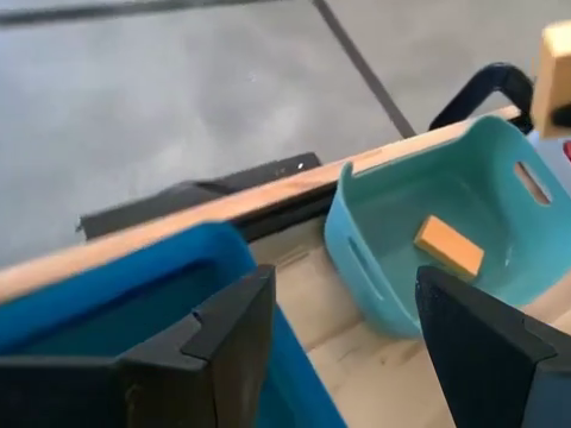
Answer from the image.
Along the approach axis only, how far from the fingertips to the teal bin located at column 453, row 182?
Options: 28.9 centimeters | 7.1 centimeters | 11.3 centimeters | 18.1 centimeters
28.9 centimeters
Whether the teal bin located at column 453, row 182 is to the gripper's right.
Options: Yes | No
Yes
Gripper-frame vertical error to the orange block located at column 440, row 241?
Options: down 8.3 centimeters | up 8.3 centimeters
down 8.3 centimeters
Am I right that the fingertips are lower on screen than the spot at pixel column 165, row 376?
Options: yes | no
no
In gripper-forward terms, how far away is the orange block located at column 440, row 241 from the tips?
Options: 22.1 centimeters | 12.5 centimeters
22.1 centimeters
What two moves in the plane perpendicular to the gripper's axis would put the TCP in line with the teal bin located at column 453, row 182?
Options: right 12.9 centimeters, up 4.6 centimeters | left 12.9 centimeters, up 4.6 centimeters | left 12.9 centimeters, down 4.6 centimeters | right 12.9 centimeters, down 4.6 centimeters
right 12.9 centimeters, down 4.6 centimeters
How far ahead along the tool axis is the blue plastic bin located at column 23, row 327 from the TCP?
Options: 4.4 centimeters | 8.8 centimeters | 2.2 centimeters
8.8 centimeters
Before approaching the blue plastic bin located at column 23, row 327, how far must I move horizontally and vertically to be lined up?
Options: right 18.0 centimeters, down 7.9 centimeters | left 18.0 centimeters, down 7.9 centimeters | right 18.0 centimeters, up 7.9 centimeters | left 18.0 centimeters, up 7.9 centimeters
left 18.0 centimeters, down 7.9 centimeters
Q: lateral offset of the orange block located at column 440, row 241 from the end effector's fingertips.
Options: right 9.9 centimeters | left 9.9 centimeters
right 9.9 centimeters
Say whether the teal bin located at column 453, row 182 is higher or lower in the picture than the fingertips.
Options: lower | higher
higher
